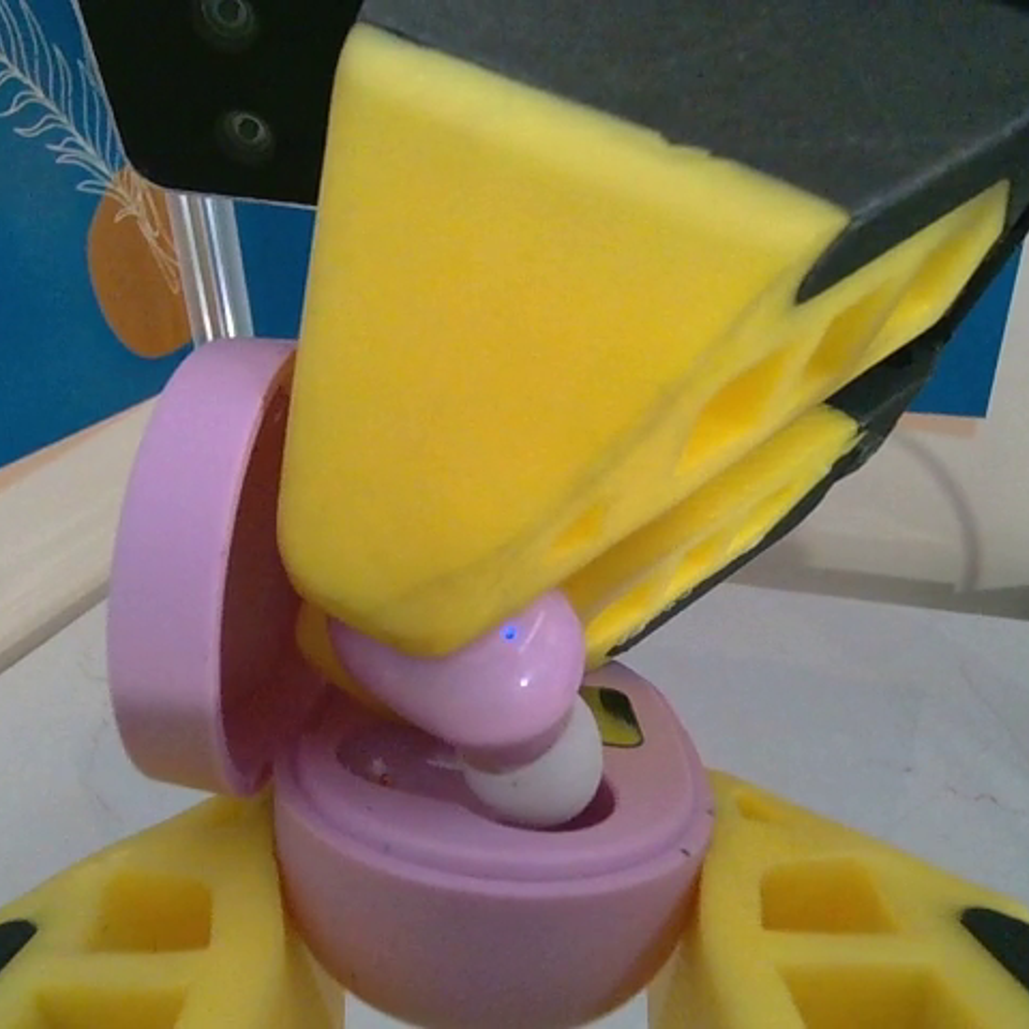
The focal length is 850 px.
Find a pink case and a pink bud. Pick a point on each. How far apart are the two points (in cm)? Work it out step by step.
Pink case: at (483, 880), depth: about 6.0 cm
Pink bud: at (479, 682), depth: about 5.7 cm
Offset across the image: about 1.5 cm
Depth offset = 6.0 - 5.7 = 0.3 cm
Total distance = sqrt(offset across the image^2 + depth offset^2) = sqrt(1.5^2 + 0.3^2) = 1.5 cm
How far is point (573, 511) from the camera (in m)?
0.05
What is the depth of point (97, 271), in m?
0.67
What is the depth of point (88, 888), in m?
0.07
